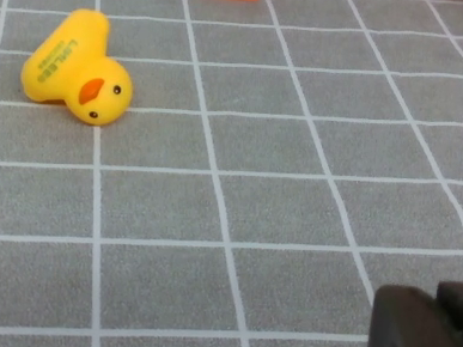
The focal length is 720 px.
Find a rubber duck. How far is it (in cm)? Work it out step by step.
Location: (77, 71)
Edges: (48, 38), (122, 112)
Span in the image = √((122 - 48)² + (112 - 38)²) = 105 px
Physical span ≈ 4.9 cm
Distance = focal length × physical span / span in the image = 720 × 4.9 / 105 = 33.6 cm
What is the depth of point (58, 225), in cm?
28.9
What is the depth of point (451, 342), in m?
0.091
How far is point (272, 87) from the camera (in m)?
0.377
